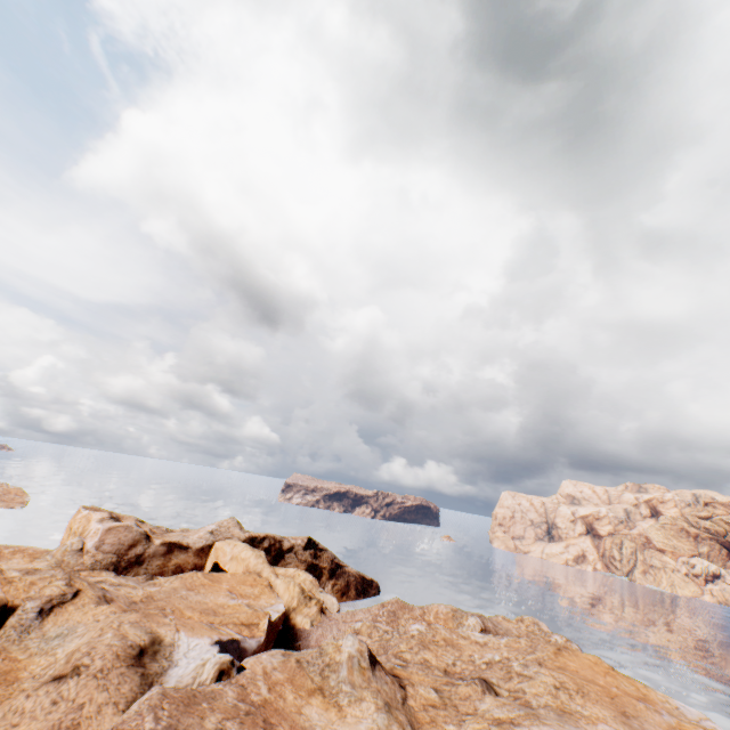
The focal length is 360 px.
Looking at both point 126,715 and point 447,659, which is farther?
point 447,659

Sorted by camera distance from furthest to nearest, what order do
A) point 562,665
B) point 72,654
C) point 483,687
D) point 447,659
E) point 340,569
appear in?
point 340,569 → point 447,659 → point 562,665 → point 483,687 → point 72,654

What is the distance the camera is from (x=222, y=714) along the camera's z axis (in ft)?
51.8

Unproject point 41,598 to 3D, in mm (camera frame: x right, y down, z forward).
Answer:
(-22231, 16036, 25094)

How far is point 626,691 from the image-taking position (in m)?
24.5

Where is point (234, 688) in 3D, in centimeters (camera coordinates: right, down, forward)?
(-636, 1574, 1777)

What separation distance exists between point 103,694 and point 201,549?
3899cm

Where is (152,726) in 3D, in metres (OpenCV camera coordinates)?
(-8.05, 13.66, 13.81)

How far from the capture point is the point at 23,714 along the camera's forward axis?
16.1 m

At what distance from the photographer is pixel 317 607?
43000mm

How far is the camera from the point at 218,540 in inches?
2163

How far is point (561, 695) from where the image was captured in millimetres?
22734

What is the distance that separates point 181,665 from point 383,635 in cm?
1917

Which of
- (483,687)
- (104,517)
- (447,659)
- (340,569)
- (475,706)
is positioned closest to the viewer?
(475,706)

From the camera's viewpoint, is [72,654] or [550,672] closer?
[72,654]

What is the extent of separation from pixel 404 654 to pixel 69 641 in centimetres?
2292

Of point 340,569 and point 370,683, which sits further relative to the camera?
point 340,569

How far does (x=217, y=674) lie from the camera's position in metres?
18.4

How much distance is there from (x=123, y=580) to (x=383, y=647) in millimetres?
26671

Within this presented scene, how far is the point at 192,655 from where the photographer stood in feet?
66.5

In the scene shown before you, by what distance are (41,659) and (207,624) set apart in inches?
343

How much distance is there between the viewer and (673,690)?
176ft

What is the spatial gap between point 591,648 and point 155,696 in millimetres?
78357
